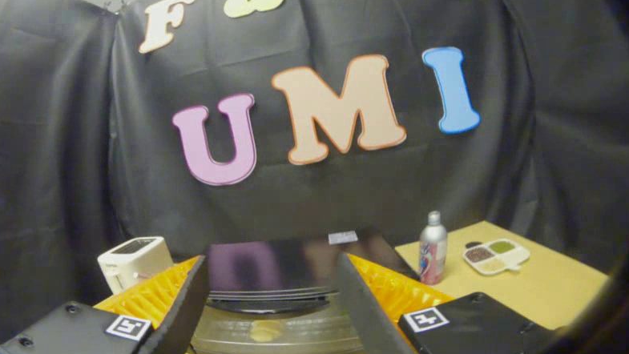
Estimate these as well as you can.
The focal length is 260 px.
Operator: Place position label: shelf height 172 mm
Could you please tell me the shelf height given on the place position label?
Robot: 172 mm
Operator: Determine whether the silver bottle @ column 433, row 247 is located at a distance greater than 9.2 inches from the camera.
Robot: Yep
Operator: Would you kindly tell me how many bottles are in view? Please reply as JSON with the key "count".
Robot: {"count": 1}
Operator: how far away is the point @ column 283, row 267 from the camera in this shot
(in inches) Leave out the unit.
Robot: 14.0
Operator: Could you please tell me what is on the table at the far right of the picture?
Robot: It is a white divided dish with different contents in its sections.
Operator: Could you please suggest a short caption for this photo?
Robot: Robot gripper facing a tabletop
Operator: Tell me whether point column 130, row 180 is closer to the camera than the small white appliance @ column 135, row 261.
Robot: Nope
